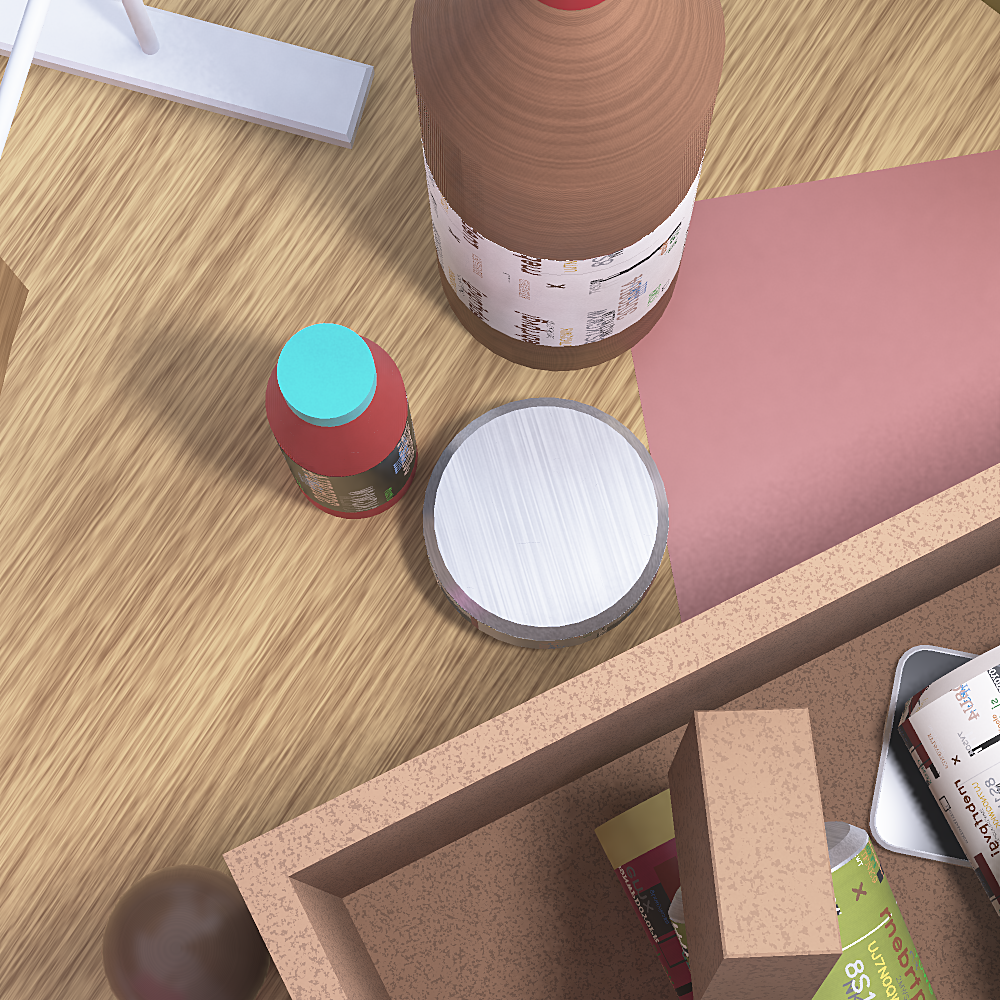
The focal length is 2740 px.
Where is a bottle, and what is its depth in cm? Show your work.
Location: (342, 421)
Endpoints: (277, 442), (407, 399)
Size in the image = √((407 − 277)² + (442 − 399)²) = 137 px
Real size ≈ 4.4 cm
Distance from the camera = focal length × real size / size in the image = 2740 × 4.4 / 137 = 88.0 cm
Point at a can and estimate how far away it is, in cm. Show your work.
Location: (545, 522)
Endpoints: (546, 398), (546, 648)
Size in the image = 648 − 398 = 250 px
Real size ≈ 8.6 cm
Distance from the camera = focal length × real size / size in the image = 2740 × 8.6 / 250 = 94.3 cm
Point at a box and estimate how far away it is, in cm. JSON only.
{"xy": [753, 856], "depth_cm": 76.2}
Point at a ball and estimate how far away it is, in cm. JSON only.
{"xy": [184, 939], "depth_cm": 89.8}
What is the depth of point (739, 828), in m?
0.765
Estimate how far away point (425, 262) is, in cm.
99.5
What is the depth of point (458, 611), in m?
0.965
